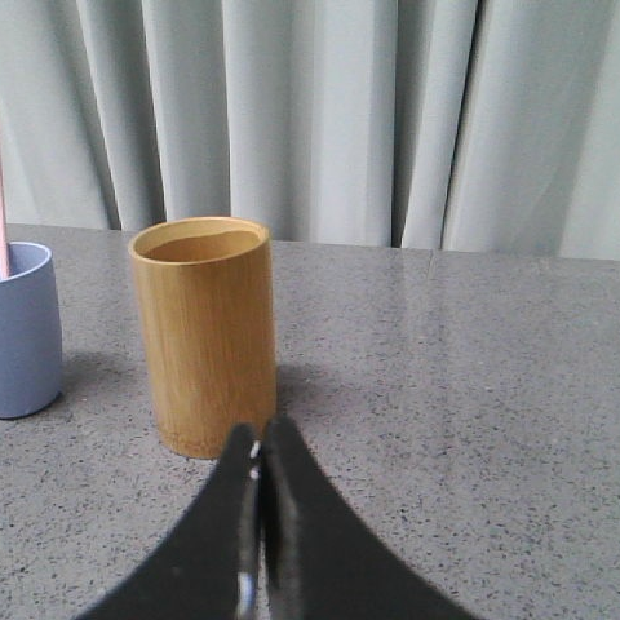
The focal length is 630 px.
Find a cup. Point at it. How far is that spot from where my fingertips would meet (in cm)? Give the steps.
Where the fingertips would meet: pixel (274, 469), depth ≈ 11.7 cm
Cup: pixel (200, 268), depth ≈ 33.1 cm
Forward = object depth - fingertip depth = 33.1 - 11.7 = 21.4 cm
Right of the fingertips ≈ -3.3 cm
Down from the fingertips ≈ -4.6 cm
Distance = sqrt(forward^2 + right^2 + down^2) = sqrt(21.4^2 + (-3.3)^2 + (-4.6)^2) = 22.1 cm
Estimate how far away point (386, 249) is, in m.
0.688
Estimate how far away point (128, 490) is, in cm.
36.4
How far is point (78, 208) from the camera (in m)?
0.802
